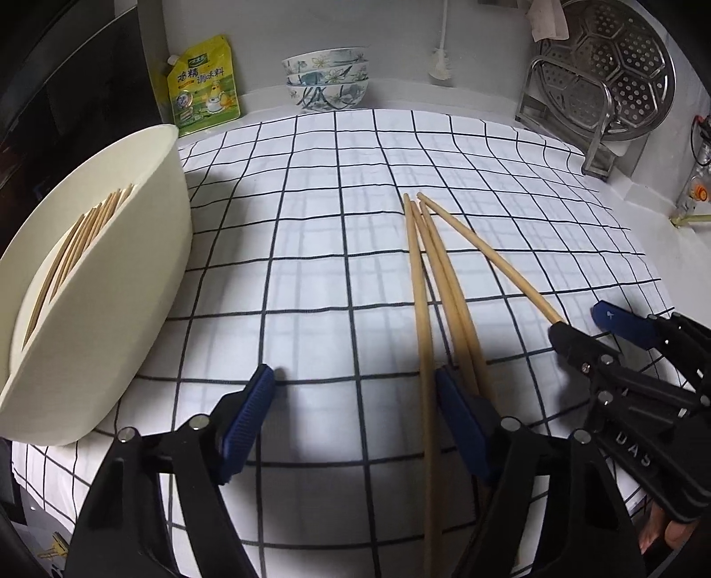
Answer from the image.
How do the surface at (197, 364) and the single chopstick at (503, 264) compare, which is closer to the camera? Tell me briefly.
It looks like the surface at (197, 364) is nearer.

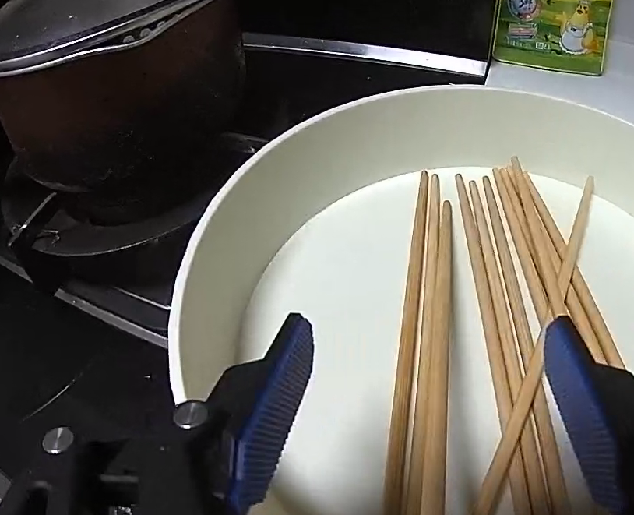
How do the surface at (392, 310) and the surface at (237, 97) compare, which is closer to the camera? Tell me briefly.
It looks like the surface at (392, 310) is nearer.

